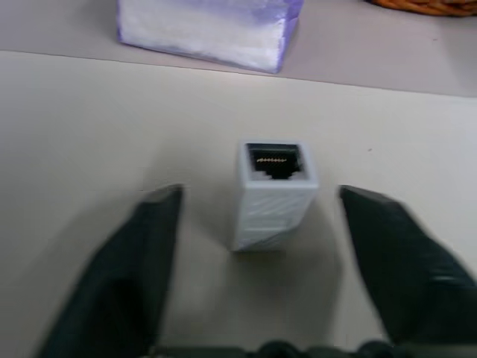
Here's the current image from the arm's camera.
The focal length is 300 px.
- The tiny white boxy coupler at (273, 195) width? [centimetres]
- Around 2.1 centimetres.
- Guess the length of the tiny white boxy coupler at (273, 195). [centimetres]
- Around 3.6 centimetres.
